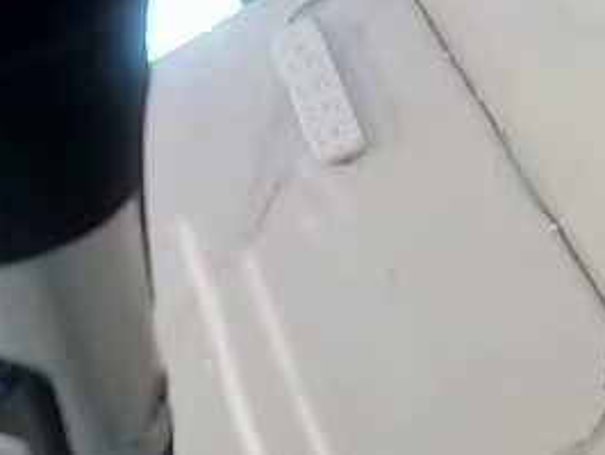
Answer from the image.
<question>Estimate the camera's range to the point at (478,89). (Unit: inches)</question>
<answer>around 34.6 in</answer>
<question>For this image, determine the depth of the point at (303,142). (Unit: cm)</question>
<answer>around 96.0 cm</answer>
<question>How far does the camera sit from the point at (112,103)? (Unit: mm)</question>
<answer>around 60 mm</answer>
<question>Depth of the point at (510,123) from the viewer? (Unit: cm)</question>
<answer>around 85.3 cm</answer>
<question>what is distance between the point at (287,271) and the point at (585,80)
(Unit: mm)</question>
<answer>around 411 mm</answer>
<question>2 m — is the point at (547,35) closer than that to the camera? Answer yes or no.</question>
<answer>yes</answer>
